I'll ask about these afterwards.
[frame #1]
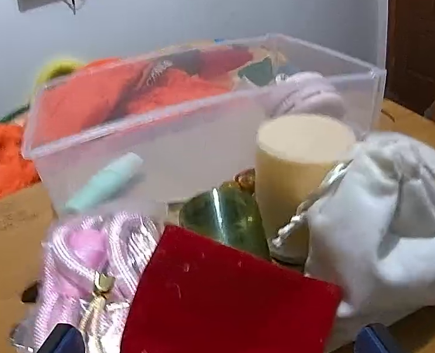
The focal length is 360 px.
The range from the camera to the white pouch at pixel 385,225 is fourteen centimetres.
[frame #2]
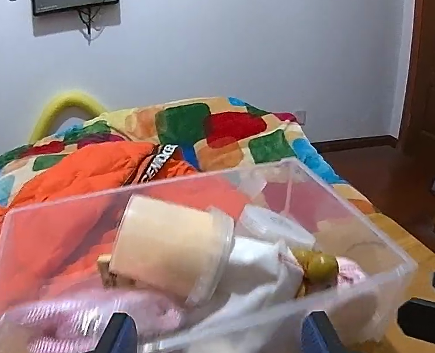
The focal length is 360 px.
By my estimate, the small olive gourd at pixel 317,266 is nineteen centimetres from the camera.
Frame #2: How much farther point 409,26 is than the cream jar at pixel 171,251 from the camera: one hundred eighty-six centimetres.
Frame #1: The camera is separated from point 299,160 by sixteen centimetres.
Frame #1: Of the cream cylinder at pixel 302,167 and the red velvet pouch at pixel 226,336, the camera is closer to the red velvet pouch.
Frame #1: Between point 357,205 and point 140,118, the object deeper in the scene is point 140,118.
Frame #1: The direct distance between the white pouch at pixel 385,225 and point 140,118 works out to fourteen centimetres.
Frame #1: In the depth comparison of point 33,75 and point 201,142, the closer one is point 201,142.
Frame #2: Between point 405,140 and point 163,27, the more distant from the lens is point 405,140.
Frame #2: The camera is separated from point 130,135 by ninety-nine centimetres.
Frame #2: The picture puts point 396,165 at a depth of two hundred sixteen centimetres.
